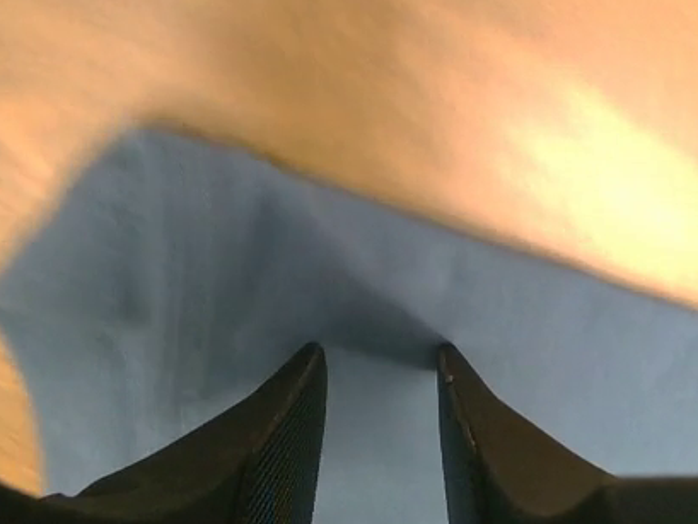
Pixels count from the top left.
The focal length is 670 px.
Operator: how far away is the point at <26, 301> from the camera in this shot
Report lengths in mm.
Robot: 149 mm, roughly.
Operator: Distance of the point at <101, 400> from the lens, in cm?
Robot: About 15.9 cm from the camera.
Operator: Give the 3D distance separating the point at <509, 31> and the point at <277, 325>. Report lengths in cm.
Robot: Roughly 8.2 cm in a straight line.
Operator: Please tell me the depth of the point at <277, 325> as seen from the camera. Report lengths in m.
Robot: I'd say 0.156 m.
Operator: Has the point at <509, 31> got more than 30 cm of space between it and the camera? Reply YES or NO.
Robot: NO.
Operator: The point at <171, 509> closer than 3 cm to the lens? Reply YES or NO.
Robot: NO.
